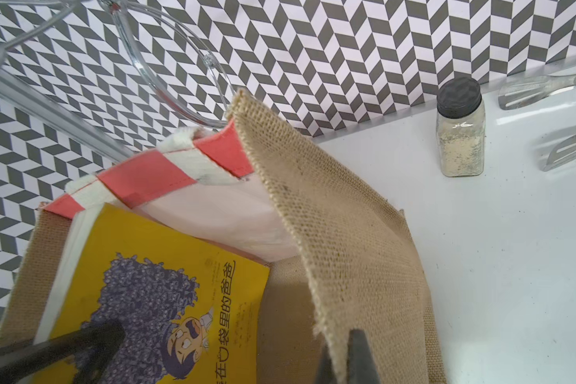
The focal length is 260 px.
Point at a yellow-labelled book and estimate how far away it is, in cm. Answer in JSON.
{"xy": [140, 275], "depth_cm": 20.6}
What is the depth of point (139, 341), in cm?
19.4
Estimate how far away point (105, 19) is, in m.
0.395
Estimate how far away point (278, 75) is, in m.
0.453
